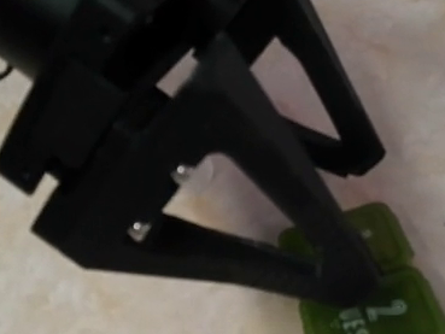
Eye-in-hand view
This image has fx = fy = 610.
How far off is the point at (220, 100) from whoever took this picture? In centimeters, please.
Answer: 13 cm
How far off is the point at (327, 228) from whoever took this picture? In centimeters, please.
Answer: 15 cm
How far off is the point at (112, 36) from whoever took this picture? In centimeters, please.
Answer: 13 cm
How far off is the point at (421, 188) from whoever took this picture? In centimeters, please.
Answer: 24 cm
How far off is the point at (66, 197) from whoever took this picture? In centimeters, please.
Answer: 14 cm
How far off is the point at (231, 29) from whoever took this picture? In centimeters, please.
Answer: 21 cm
